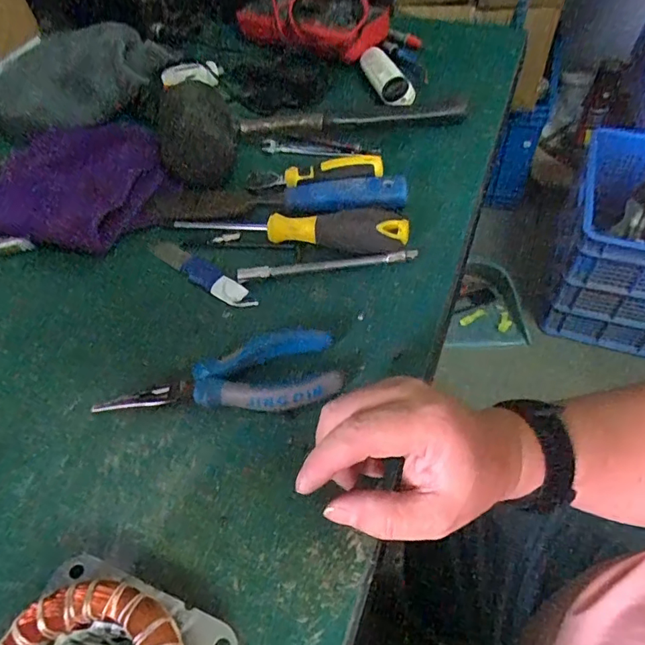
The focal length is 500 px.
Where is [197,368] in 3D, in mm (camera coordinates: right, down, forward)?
(-82, 30, 327)

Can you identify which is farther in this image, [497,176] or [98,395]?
[497,176]

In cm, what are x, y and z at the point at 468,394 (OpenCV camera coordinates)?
(35.1, 17.3, 119.6)

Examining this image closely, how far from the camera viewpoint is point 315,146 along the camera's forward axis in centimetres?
50.1

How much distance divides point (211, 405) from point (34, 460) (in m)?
0.113

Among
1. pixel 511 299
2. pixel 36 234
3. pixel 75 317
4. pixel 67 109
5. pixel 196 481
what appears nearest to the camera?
pixel 196 481

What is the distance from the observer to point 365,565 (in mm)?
263

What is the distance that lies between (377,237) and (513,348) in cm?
108.8

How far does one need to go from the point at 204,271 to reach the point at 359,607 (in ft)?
0.878

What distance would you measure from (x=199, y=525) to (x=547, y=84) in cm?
186.7

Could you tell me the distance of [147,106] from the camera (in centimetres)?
52.6

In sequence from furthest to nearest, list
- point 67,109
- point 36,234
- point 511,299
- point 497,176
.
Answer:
point 497,176, point 511,299, point 67,109, point 36,234

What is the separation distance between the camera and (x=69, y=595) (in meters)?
0.197

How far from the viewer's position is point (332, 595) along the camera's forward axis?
0.255 metres

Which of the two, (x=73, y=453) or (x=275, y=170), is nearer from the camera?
(x=73, y=453)

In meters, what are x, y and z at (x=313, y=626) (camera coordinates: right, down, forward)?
(-0.004, 0.151, 0.247)

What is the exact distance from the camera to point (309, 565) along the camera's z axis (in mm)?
264

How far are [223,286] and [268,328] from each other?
0.197 feet

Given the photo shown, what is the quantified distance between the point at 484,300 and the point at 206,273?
1.157m

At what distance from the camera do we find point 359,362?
337 millimetres

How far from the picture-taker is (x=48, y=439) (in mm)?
316

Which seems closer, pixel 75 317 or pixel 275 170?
pixel 75 317

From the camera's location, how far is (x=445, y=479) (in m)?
0.239
